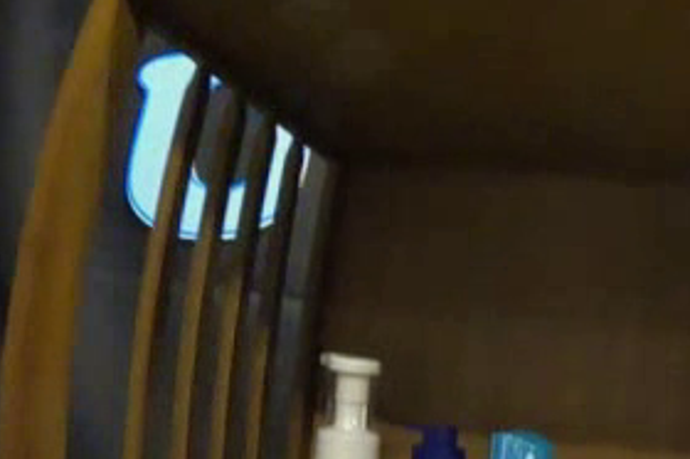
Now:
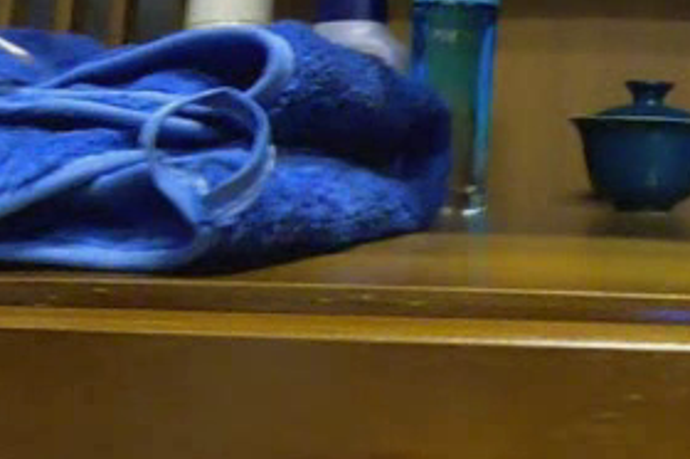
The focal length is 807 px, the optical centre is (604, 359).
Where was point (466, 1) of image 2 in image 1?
out of view
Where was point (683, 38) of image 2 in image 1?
out of view
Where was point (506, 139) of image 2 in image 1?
out of view
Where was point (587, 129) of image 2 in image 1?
out of view
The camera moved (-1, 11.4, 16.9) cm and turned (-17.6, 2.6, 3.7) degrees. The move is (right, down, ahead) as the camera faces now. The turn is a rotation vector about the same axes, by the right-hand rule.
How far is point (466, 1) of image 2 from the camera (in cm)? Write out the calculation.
Match in image 1: out of view, so can't triangulate
Estimated depth: about 31.2 cm
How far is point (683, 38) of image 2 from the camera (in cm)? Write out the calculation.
Match in image 1: out of view, so can't triangulate
Estimated depth: about 44.9 cm
